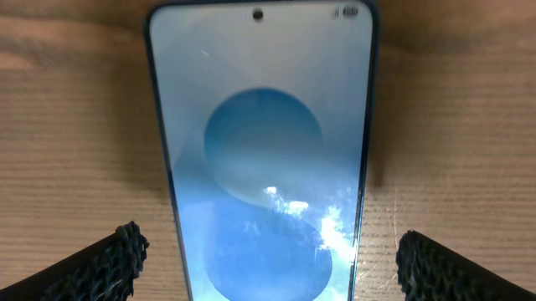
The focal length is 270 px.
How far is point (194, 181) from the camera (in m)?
0.107
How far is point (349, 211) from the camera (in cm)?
11.1
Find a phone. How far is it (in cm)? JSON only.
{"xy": [261, 63], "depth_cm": 9.0}
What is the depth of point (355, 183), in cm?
10.7
